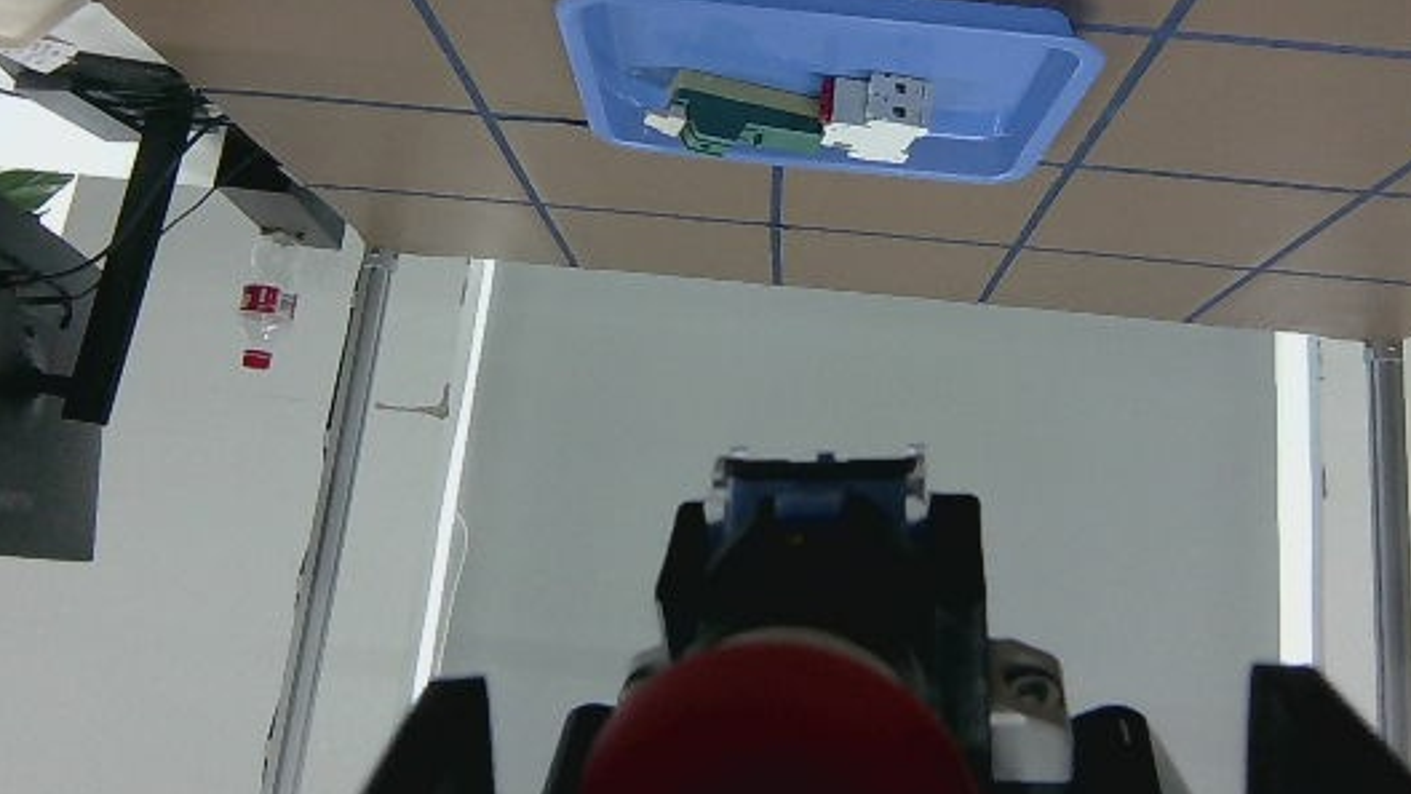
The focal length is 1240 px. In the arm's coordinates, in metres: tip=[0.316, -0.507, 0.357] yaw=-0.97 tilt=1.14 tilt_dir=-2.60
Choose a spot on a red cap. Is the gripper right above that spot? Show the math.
Red cap: at (778, 789)
Spot straight below the gripper: above the picture
Offset right in the picture ≈ -0.009 m
Offset up in the picture ≈ 0.000 m
Picture right, in the arm's axes = (cos(yaw), sin(yaw)) = (cos(-0.97), sin(-0.97)) = (0.565, -0.825)
Picture up, in the arm's axes = (-sin(yaw), cos(yaw)) = (0.825, 0.565)
Move = offset right · picture right + offset up · picture up = -0.009 · (0.565, -0.825) + 0.000 · (0.825, 0.565) = (-0.005, 0.007) m
New position = tip + move = (0.316, -0.507) + (-0.005, 0.007) = (0.311, -0.500) m
Distance to move = √((-0.005)² + 0.007²) = 0.009 m
Lined up (within 0.02 m)? 0.009 < 0.02, so yes
